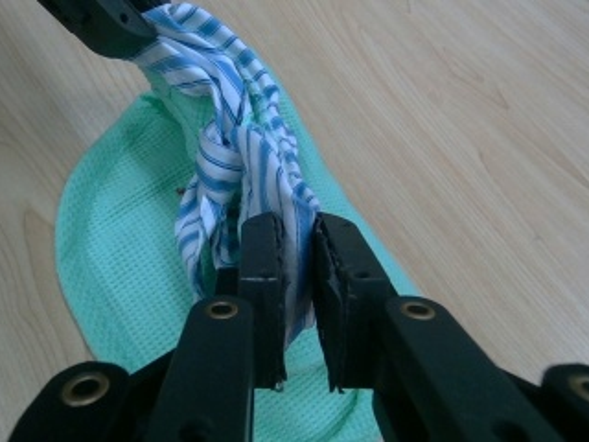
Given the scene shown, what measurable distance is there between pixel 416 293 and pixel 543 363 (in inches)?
2.60

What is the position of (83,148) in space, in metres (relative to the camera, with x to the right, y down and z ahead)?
(-0.101, -0.035, 0.184)

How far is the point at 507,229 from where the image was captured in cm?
22.6

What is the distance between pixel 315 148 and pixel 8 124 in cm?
15.3

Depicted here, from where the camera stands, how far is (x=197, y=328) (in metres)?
0.061

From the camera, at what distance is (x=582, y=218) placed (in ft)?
0.799

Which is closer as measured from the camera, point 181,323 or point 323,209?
point 181,323

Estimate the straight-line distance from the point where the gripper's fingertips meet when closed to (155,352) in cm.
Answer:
7.7

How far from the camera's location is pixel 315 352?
0.543 feet

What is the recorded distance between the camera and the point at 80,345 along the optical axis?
146 mm

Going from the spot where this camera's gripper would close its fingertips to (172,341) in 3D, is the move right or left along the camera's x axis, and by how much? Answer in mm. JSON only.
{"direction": "left", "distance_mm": 47}

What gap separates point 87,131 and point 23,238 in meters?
0.061

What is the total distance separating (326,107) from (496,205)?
10.9 cm

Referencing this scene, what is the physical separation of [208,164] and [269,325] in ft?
0.160

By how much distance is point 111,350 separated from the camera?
14.5cm

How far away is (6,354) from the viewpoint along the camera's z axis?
13.8 cm

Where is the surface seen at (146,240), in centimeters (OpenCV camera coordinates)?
(-6.4, 0.8, 16.8)

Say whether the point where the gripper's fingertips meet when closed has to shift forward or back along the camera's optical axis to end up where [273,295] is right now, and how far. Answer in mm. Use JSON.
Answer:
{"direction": "back", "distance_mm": 42}

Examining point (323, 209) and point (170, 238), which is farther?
point (323, 209)

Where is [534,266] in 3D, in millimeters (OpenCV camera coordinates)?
(125, 24, 219)

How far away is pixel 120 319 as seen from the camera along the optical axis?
0.152 metres

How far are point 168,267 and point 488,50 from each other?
0.276 m

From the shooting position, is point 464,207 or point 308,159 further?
point 464,207

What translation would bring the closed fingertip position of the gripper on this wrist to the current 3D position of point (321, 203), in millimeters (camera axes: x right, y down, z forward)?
(13, -15, 85)

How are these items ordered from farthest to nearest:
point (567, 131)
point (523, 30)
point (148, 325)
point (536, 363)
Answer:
point (523, 30) → point (567, 131) → point (536, 363) → point (148, 325)

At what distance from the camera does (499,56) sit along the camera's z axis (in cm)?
30.0

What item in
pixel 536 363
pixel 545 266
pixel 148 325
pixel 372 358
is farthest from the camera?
pixel 545 266
